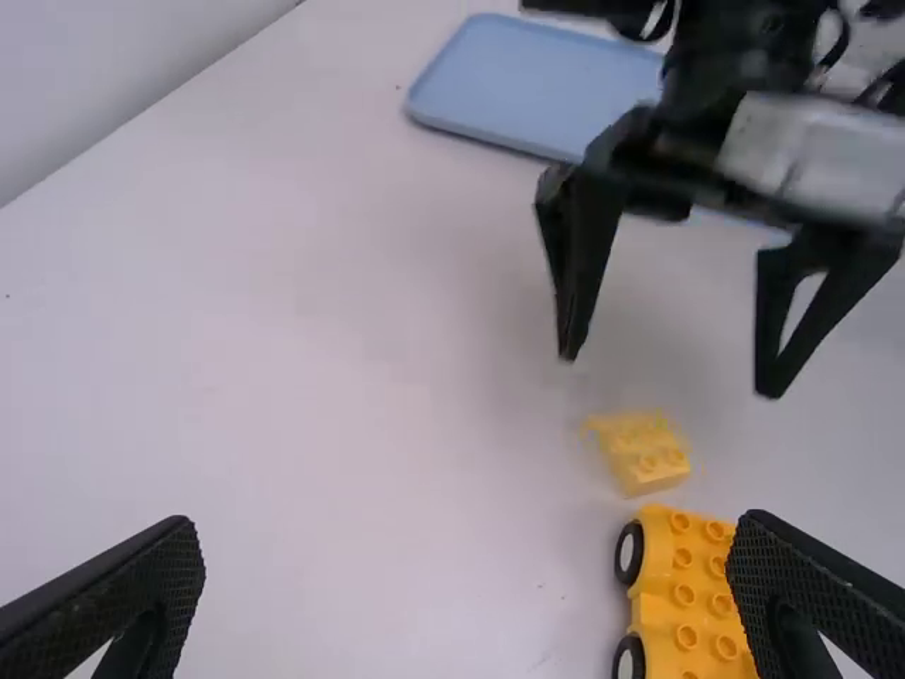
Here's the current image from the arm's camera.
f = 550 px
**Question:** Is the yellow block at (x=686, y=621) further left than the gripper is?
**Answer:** nope

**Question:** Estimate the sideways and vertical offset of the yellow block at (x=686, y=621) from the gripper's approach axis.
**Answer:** right: 9.0 cm / down: 12.6 cm

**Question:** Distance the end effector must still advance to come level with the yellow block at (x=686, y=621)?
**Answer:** 8.0 cm

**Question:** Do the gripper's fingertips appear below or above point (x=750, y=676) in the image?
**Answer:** above

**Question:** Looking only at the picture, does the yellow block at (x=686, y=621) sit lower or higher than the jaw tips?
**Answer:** lower

